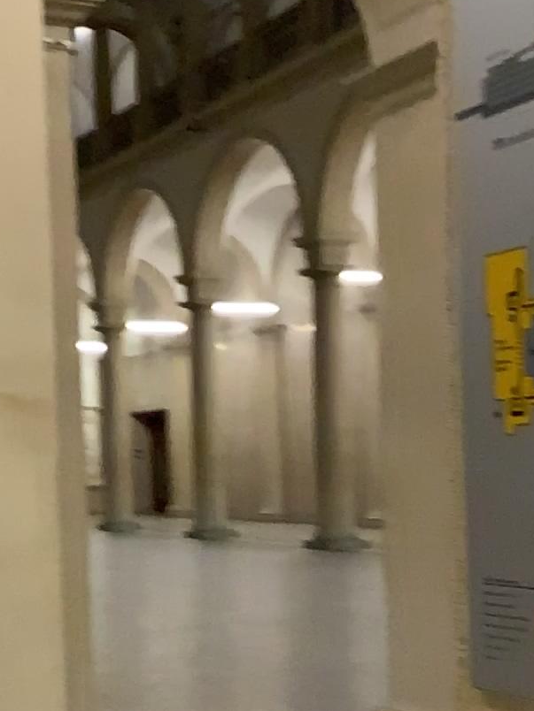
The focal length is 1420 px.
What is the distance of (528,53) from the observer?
163 centimetres

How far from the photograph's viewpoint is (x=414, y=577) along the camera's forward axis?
70.1 inches

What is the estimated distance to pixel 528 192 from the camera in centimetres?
162

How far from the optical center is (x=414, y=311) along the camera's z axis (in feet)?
5.86

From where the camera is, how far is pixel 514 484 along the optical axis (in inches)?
64.2
